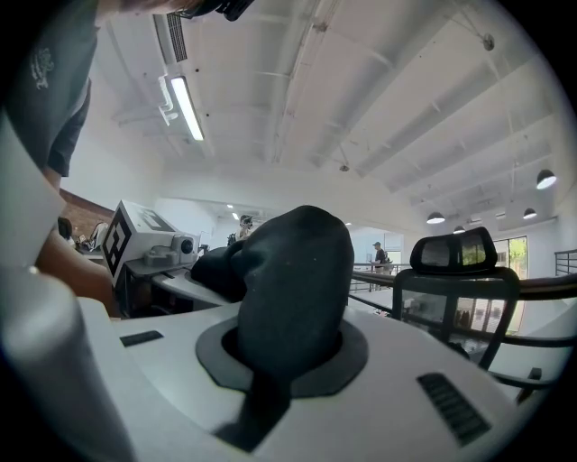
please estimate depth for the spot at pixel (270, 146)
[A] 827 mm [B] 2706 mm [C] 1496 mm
B
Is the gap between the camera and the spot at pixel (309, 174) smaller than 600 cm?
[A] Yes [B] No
A
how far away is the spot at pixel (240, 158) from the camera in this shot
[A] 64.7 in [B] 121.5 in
B
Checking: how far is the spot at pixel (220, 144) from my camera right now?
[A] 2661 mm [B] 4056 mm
A
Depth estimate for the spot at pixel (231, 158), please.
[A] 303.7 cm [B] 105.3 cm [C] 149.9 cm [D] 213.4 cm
A
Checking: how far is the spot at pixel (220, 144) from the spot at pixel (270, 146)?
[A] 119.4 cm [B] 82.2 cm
A
